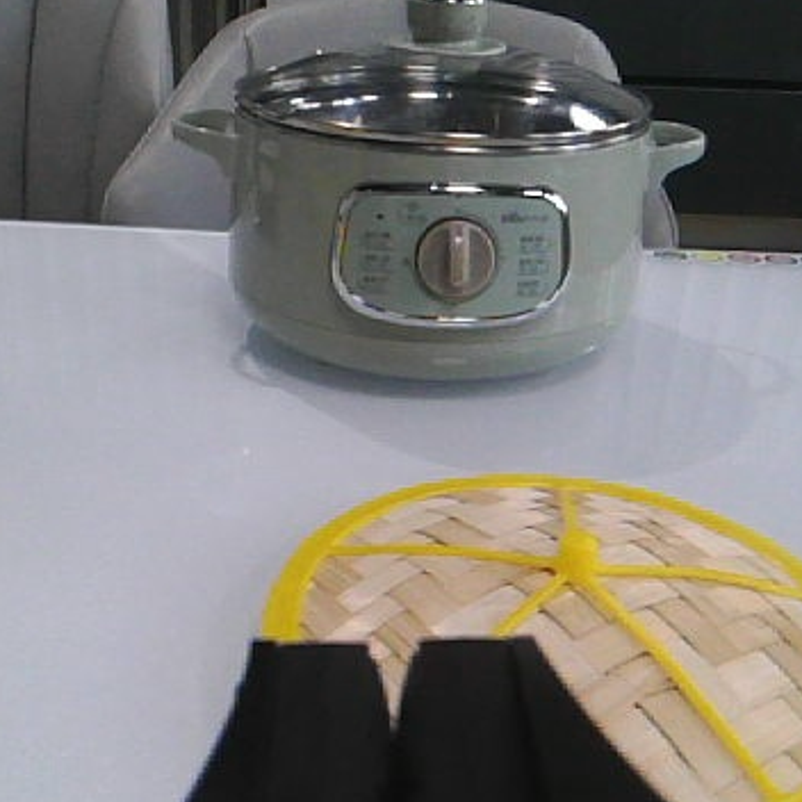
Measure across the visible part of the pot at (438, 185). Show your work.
Actual size ≈ 25.3 cm
Opposite edges: (240, 82), (622, 317)
Apparent size = √((622 - 240)² + (317 - 82)²) = 448 px
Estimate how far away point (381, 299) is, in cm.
57.0
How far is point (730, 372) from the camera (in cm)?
66.6
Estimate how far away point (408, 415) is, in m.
0.59
